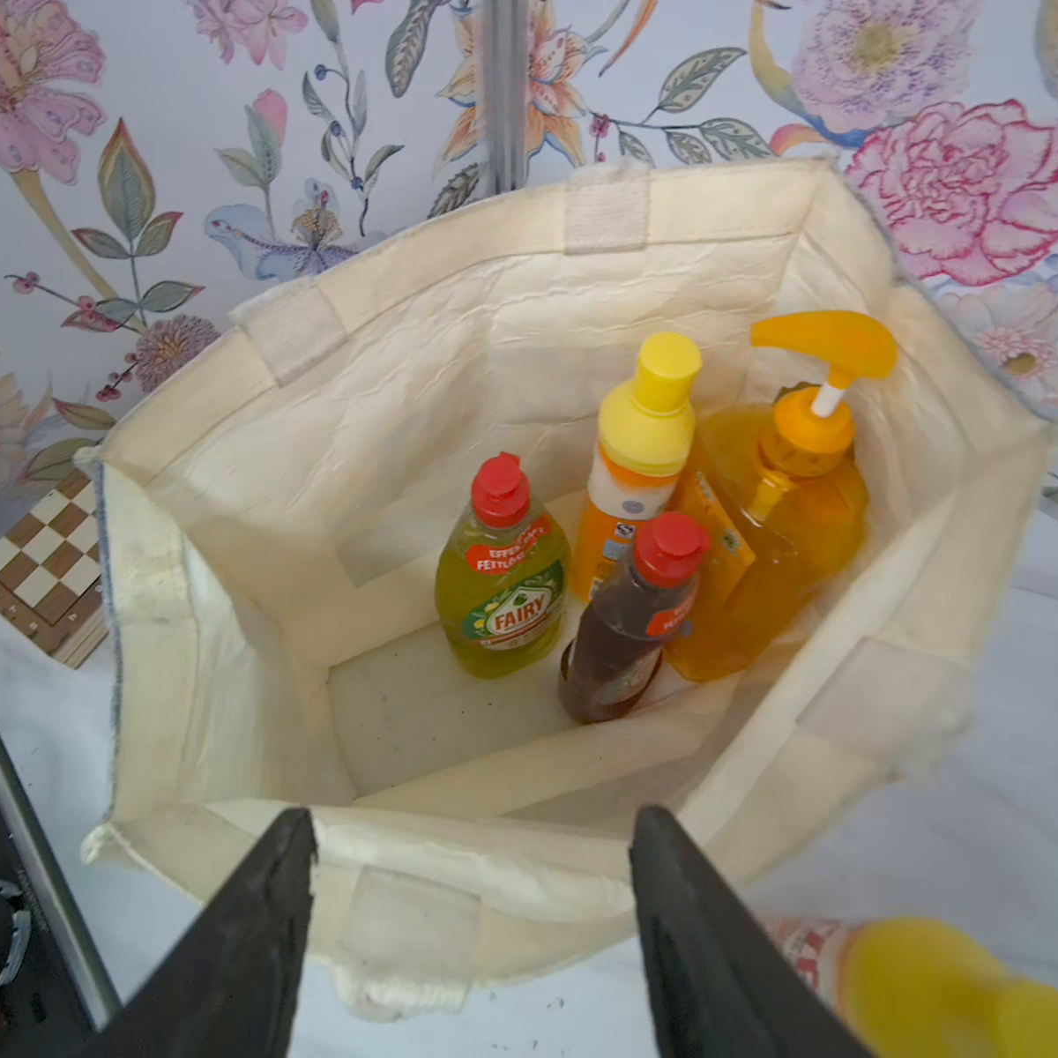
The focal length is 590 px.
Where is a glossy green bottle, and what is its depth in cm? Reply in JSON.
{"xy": [501, 588], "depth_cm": 33.0}
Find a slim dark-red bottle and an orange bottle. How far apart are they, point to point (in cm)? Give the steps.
Slim dark-red bottle: pixel (629, 623), depth ~ 29.2 cm
Orange bottle: pixel (642, 460), depth ~ 28.9 cm
Difference in the image plane ~ 7.5 cm
Depth difference = 29.2 - 28.9 = 0.3 cm
Distance = sqrt(difference in the image plane**2 + depth difference**2) = sqrt(7.5**2 + 0.3**2) = 7.5 cm
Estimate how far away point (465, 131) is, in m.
0.679
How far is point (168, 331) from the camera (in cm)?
56.9
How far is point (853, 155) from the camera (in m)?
0.478
